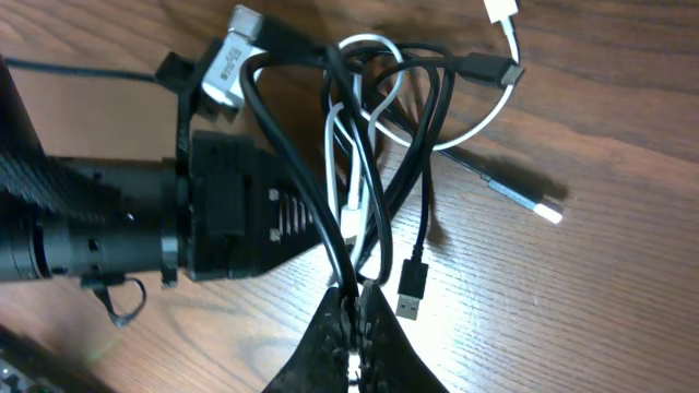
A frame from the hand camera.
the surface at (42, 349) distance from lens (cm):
45.6
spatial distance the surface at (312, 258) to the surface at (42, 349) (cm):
44.4
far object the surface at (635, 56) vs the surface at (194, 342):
surface at (194, 342)
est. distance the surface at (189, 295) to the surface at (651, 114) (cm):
35.8
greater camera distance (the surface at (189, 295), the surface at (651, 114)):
surface at (189, 295)
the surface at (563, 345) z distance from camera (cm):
21.0
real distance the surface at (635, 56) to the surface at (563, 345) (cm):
16.2
